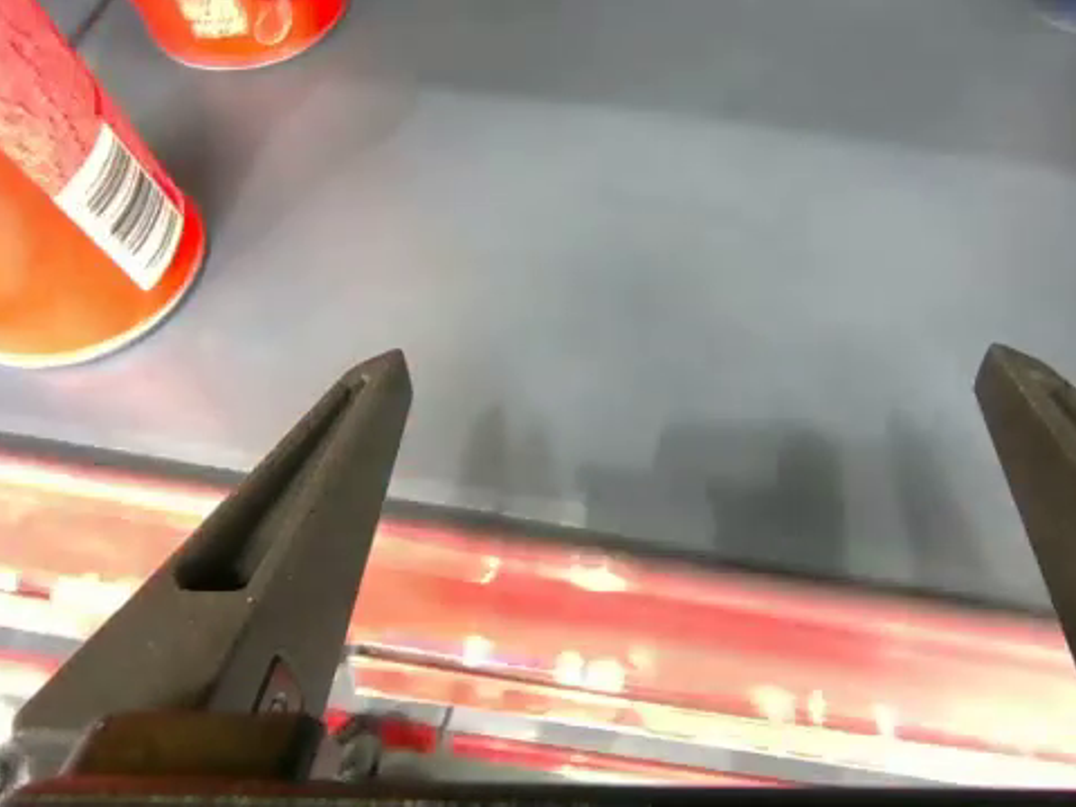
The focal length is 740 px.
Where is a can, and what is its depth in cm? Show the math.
Location: (221, 32)
Endpoints: (151, 33), (324, 33)
Size in pixels = 324 - 151 = 173 px
True size ~ 5.7 cm
Depth = focal length * true size / size in pixels = 740 * 5.7 / 173 = 24.4 cm
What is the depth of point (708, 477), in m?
0.186
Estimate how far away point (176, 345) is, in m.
0.202
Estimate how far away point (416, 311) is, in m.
0.207
